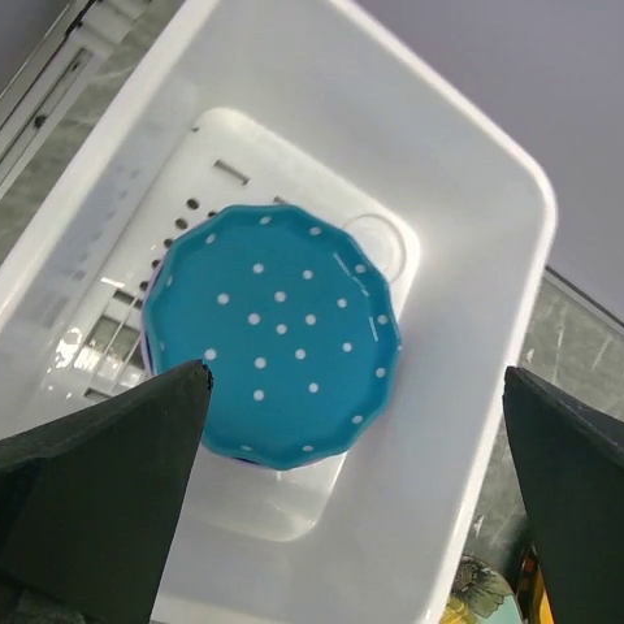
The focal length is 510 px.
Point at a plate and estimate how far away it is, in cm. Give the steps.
Pixel: (267, 293)
Edge pixels: (200, 225), (351, 444)
Apparent size = sqrt((351 - 200)^2 + (444 - 225)^2) = 266 px
Actual size ≈ 19.4 cm
Distance = focal length * actual size / apparent size = 510 * 19.4 / 266 = 37.2 cm
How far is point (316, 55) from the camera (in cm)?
34.5
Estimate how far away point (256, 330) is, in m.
0.377
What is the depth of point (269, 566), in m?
0.352
